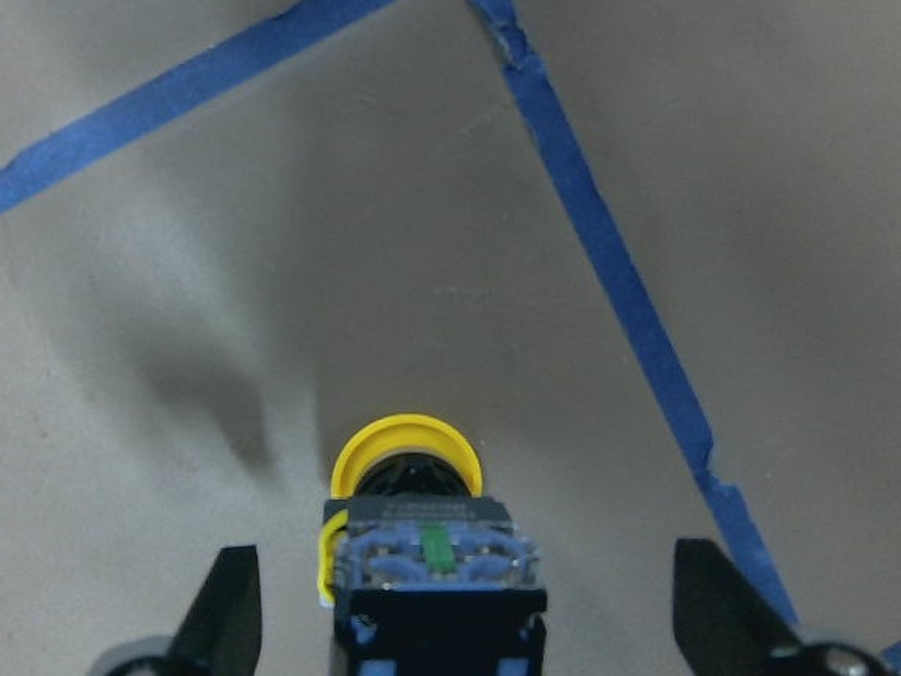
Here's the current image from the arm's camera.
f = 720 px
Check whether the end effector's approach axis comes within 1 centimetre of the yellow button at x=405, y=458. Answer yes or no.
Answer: no
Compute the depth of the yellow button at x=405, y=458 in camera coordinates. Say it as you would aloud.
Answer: seventeen centimetres
